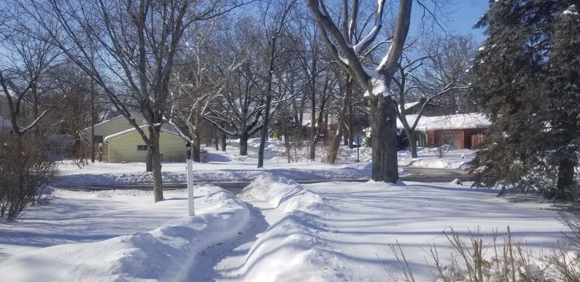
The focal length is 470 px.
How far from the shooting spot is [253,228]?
941cm

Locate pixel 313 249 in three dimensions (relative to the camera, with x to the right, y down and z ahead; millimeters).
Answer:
(273, 1257, 5424)

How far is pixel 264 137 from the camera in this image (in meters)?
26.9

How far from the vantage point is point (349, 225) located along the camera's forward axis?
7.28m

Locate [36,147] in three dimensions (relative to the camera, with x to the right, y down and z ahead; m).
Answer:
(-6.46, 0.16, 12.03)

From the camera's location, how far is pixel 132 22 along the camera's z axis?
526 inches

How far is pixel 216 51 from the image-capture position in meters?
29.1

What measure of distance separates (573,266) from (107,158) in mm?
35572

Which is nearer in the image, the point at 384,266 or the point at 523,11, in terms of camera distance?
the point at 384,266

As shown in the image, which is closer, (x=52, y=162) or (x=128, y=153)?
(x=52, y=162)

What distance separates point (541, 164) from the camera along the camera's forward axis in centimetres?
1006

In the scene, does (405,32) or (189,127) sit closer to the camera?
(405,32)

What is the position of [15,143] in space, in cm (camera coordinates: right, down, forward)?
(-662, 5, 1138)

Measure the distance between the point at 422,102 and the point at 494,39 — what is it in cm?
3048

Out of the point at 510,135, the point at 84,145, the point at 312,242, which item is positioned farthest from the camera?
the point at 84,145

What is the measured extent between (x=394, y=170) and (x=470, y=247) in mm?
8116

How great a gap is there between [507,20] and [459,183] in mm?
6315

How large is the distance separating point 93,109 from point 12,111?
7888 millimetres

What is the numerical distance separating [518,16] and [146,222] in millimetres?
9648

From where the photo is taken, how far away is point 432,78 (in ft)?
119

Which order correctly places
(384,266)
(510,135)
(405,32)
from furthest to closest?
1. (405,32)
2. (510,135)
3. (384,266)

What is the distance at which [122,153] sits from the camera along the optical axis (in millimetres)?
33869

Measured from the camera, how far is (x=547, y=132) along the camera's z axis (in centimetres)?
988
